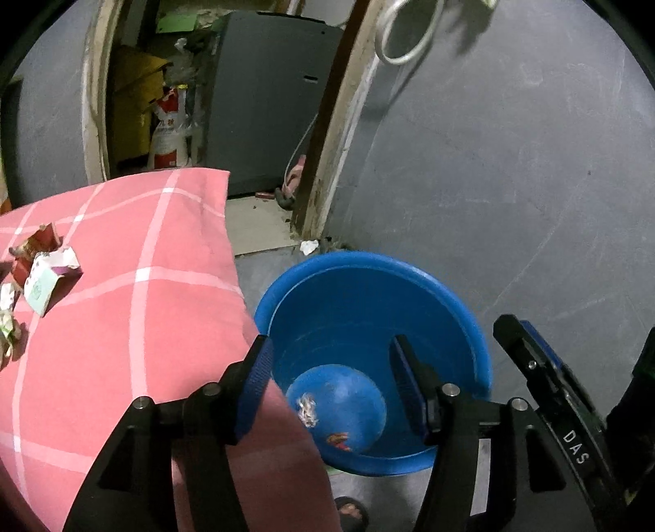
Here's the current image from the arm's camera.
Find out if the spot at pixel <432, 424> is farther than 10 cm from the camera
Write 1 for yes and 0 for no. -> 0
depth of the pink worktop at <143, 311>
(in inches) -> 3.9 in
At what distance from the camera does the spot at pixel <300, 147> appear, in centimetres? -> 102.5 cm
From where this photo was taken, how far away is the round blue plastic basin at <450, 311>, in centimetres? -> 30.4 cm
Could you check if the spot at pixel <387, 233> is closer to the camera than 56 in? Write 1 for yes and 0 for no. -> 1
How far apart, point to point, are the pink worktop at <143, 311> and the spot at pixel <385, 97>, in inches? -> 32.4 in
